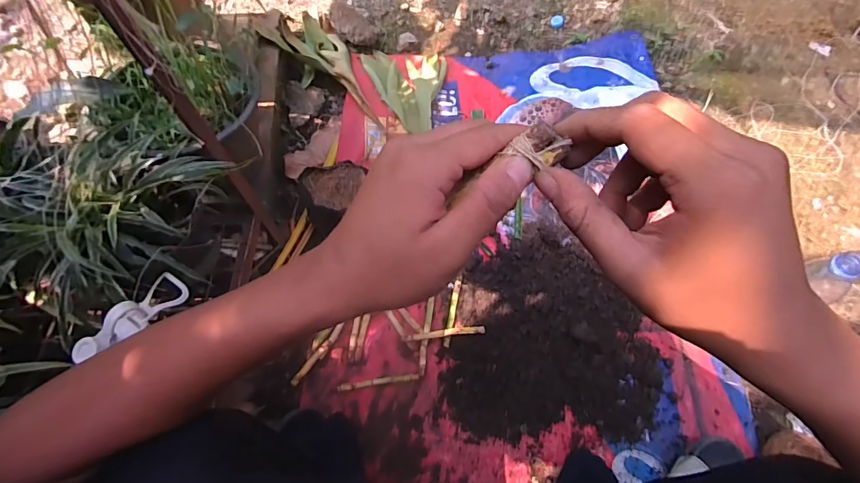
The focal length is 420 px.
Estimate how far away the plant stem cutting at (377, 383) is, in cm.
69.7
